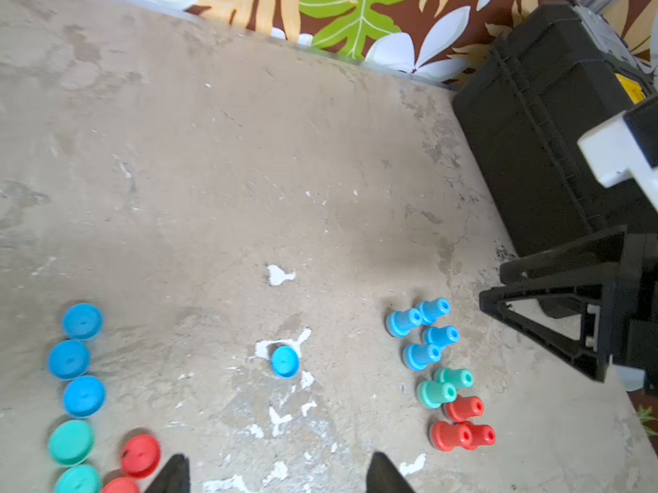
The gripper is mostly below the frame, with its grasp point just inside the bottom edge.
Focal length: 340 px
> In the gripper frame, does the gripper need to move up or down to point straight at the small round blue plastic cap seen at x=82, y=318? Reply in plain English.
In the tool frame, the vertical direction toward the small round blue plastic cap seen at x=82, y=318 is down.
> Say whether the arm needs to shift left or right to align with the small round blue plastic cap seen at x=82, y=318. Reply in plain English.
With respect to the fingers, the small round blue plastic cap seen at x=82, y=318 is located on the left.
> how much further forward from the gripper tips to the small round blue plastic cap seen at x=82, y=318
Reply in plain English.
Only counting the approach direction, the small round blue plastic cap seen at x=82, y=318 is forward of the fingertip plane by 5.9 in.
